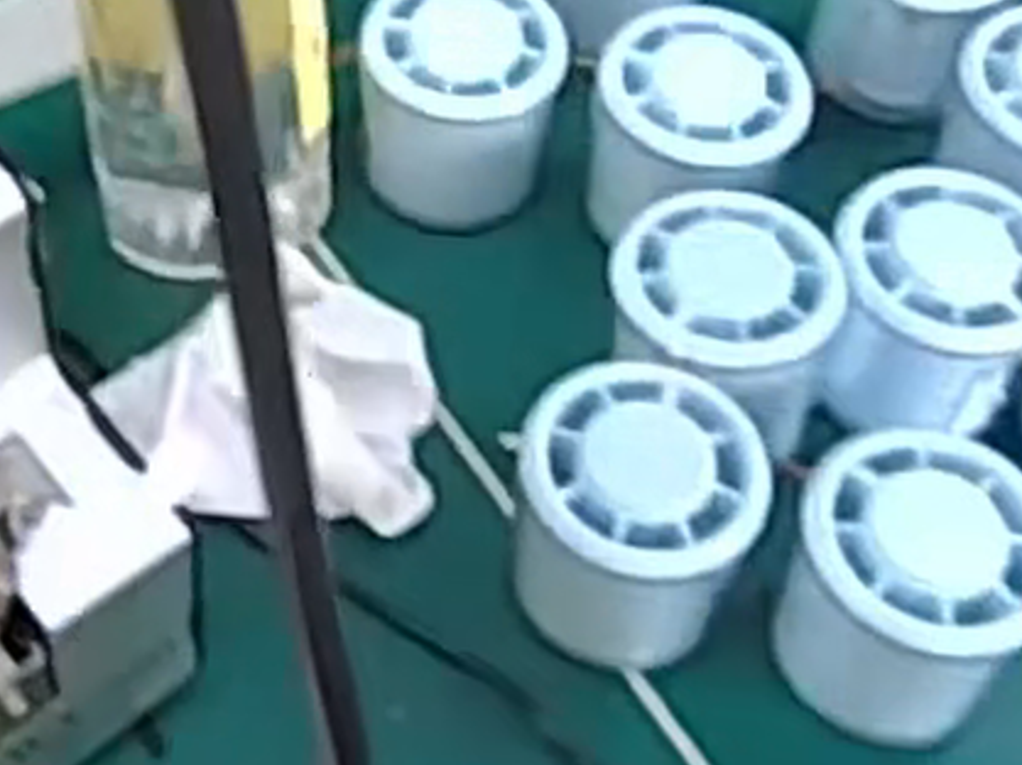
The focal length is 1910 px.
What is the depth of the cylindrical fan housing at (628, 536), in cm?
47.9
